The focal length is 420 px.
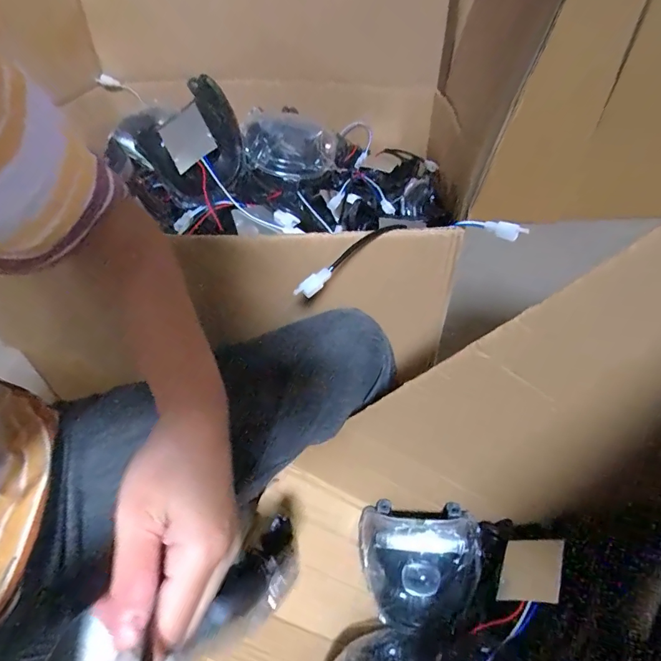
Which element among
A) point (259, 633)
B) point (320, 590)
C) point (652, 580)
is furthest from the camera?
point (320, 590)

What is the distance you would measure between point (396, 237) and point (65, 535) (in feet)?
1.217

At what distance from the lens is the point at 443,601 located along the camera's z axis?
0.452m

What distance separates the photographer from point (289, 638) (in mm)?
440

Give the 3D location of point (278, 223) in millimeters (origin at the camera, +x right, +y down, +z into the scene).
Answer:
(-62, -126, 497)

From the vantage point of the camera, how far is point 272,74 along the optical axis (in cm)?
138.0

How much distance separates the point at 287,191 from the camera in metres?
0.539

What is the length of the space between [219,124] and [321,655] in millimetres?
627

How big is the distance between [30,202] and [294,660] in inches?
18.64

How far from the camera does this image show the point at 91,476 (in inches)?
13.37

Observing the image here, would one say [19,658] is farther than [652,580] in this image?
No

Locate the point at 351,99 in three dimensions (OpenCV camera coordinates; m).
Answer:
(0.050, -0.553, 1.006)

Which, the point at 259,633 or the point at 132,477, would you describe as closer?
the point at 132,477

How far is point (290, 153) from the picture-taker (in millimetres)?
540

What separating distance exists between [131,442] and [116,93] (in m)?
0.675

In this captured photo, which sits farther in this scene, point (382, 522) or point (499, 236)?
point (382, 522)

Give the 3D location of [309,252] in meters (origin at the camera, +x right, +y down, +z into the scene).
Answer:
(-0.020, -0.074, 0.397)

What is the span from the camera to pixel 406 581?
46.9 centimetres

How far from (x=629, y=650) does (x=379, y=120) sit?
3.268ft

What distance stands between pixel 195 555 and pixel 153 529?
2.2cm

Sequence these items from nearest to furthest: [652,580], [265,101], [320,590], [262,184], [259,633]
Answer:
[652,580] → [259,633] → [320,590] → [262,184] → [265,101]

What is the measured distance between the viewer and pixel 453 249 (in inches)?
15.42

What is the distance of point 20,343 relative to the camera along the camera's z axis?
1.916ft
